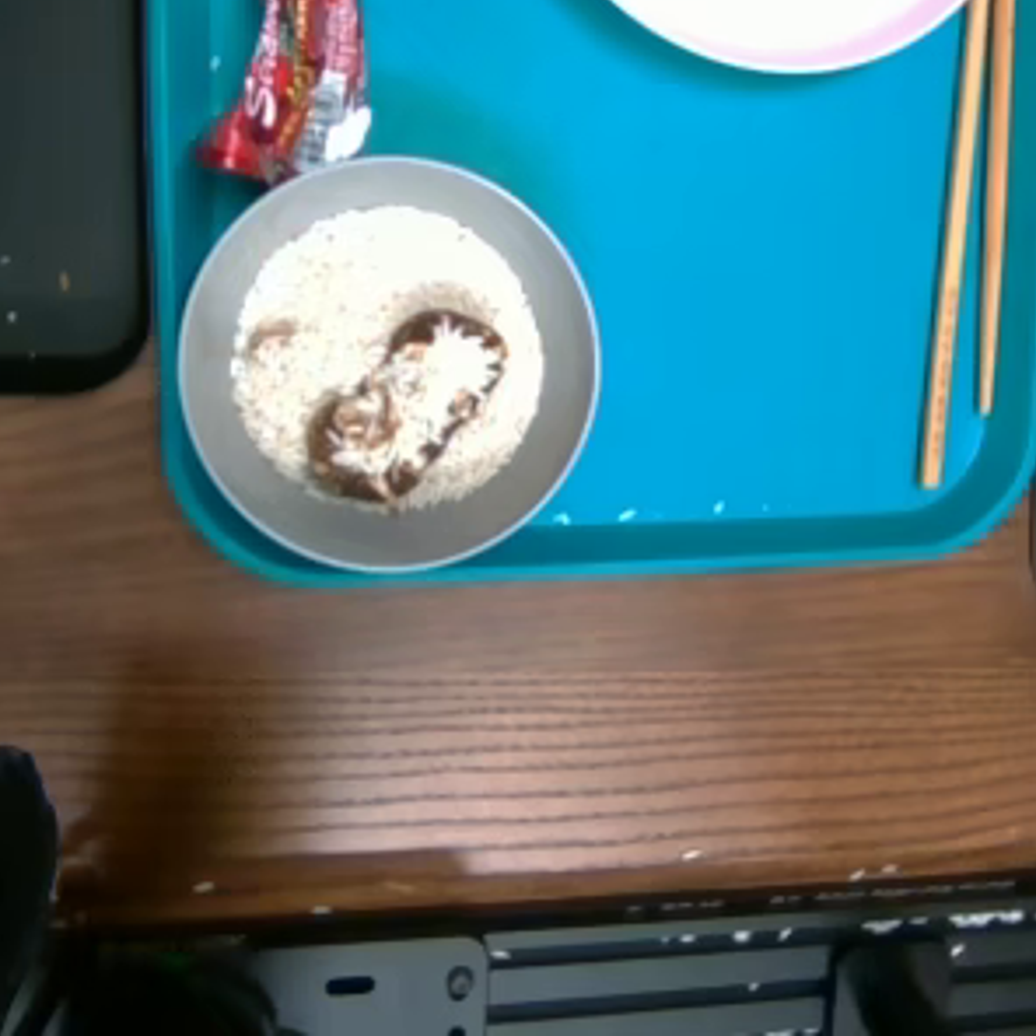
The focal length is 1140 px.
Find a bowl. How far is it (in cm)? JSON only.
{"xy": [358, 540], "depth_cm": 33.8}
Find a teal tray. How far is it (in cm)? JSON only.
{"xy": [747, 218], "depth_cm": 39.4}
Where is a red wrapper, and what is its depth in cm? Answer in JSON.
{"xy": [295, 127], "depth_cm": 32.5}
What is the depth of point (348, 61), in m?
0.353
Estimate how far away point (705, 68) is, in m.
0.386
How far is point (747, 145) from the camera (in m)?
0.392
